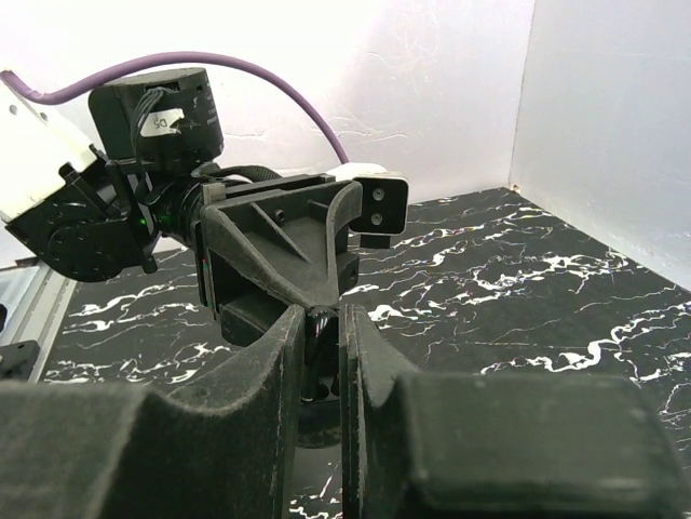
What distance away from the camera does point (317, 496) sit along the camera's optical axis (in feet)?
1.017

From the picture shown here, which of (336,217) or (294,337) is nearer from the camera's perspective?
(294,337)

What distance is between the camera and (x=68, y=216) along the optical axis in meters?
0.267

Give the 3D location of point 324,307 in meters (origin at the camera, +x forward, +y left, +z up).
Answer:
(0.161, 0.008, -0.017)

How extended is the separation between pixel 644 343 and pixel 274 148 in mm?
537

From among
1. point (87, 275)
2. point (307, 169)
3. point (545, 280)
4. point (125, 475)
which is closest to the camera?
point (125, 475)

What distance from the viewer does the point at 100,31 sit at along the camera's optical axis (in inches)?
20.58

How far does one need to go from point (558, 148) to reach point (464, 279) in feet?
1.042

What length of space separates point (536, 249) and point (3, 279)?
0.754 meters

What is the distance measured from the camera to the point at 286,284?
0.570ft

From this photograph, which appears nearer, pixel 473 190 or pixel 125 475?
pixel 125 475

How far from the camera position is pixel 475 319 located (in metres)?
0.470

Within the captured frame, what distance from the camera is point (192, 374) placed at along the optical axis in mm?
420

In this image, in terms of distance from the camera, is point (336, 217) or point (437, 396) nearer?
point (437, 396)

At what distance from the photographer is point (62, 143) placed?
0.264 metres

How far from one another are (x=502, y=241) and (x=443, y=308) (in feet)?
0.613

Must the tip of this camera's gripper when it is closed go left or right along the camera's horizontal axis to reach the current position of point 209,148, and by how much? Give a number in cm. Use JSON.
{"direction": "left", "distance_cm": 8.1}

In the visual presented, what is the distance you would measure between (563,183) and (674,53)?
0.229 metres

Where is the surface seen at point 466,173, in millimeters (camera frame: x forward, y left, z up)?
(781, -222, 166)

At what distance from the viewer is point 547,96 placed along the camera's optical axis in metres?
0.682

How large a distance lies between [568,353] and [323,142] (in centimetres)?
45.7

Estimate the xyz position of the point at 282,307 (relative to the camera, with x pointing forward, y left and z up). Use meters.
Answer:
(0.210, 0.032, -0.022)

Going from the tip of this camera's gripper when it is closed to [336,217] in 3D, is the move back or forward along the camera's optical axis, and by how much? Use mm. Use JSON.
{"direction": "forward", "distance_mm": 82}

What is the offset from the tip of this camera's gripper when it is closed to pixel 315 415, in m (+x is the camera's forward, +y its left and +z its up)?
(0.012, 0.003, -0.041)

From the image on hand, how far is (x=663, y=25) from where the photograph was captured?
0.497m

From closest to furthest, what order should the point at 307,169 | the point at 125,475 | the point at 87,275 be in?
the point at 125,475
the point at 87,275
the point at 307,169

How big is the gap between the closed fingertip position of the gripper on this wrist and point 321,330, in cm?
0.7
